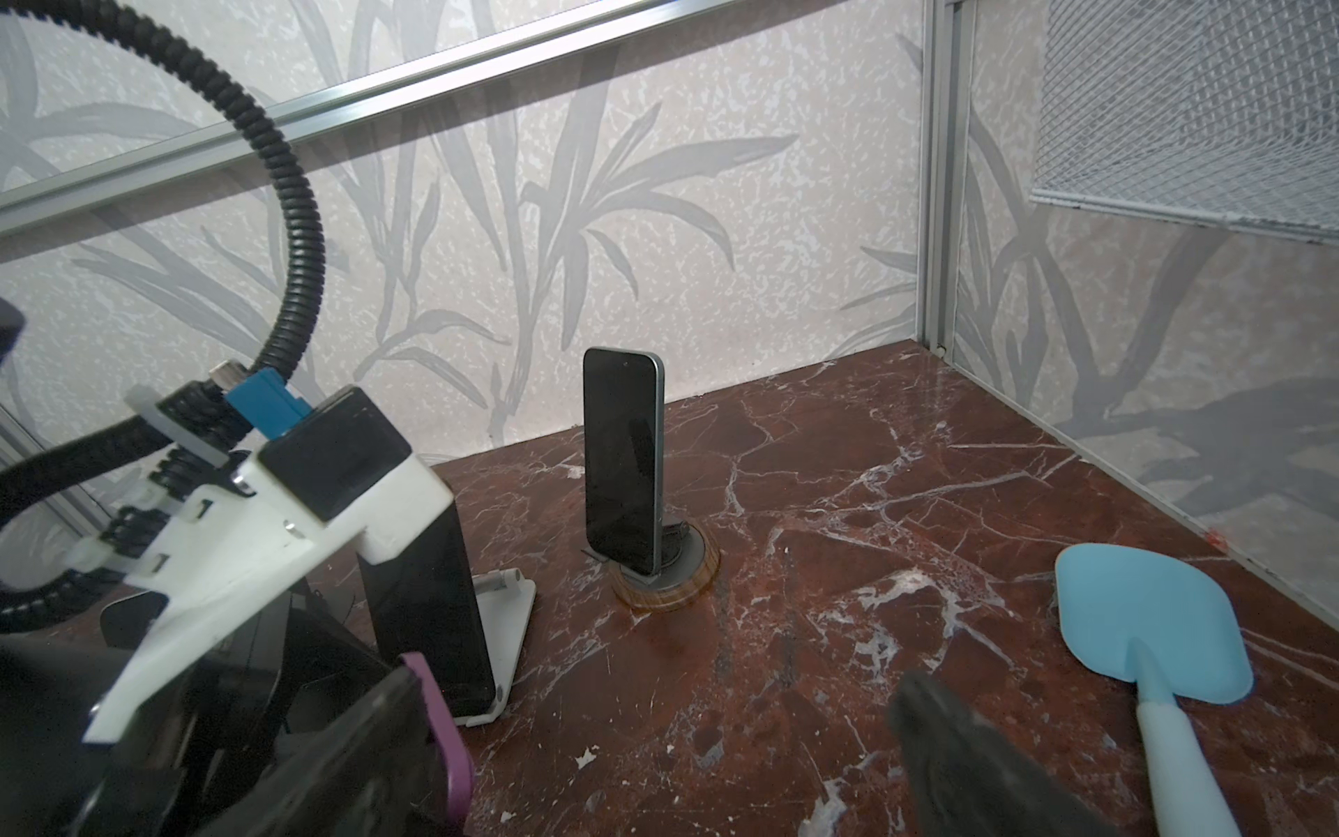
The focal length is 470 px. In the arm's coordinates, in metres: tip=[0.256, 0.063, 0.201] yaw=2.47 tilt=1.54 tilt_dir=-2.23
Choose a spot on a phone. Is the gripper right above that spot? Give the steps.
Phone: at (621, 376)
Spot straight below the gripper: below the picture
Error right in the picture ≈ -0.028 m
Error up in the picture ≈ 0.232 m
Picture right, in the arm's axes = (cos(yaw), sin(yaw)) = (cos(2.47), sin(2.47)) = (-0.783, 0.622)
Picture up, in the arm's axes = (-sin(yaw), cos(yaw)) = (-0.622, -0.783)
Move = error right · picture right + error up · picture up = -0.028 · (-0.783, 0.622) + 0.232 · (-0.622, -0.783) = (-0.122, -0.199) m
New position = tip + move = (0.256, 0.063) + (-0.122, -0.199) = (0.134, -0.136) m
Distance to move = √((-0.122)² + (-0.199)²) = 0.233 m
Lined up (within 0.02 m)? 0.233 ≥ 0.02, so no
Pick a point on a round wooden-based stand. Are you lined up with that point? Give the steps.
Round wooden-based stand: at (662, 594)
Spot straight below the gripper: below the picture
Error right in the picture ≈ -0.041 m
Error up in the picture ≈ 0.195 m
Picture right, in the arm's axes = (cos(yaw), sin(yaw)) = (cos(2.47), sin(2.47)) = (-0.783, 0.622)
Picture up, in the arm's axes = (-sin(yaw), cos(yaw)) = (-0.622, -0.783)
Move = error right · picture right + error up · picture up = -0.041 · (-0.783, 0.622) + 0.195 · (-0.622, -0.783) = (-0.089, -0.178) m
New position = tip + move = (0.256, 0.063) + (-0.089, -0.178) = (0.167, -0.115) m
Distance to move = √((-0.089)² + (-0.178)²) = 0.199 m
Lined up (within 0.02 m)? 0.199 ≥ 0.02, so no
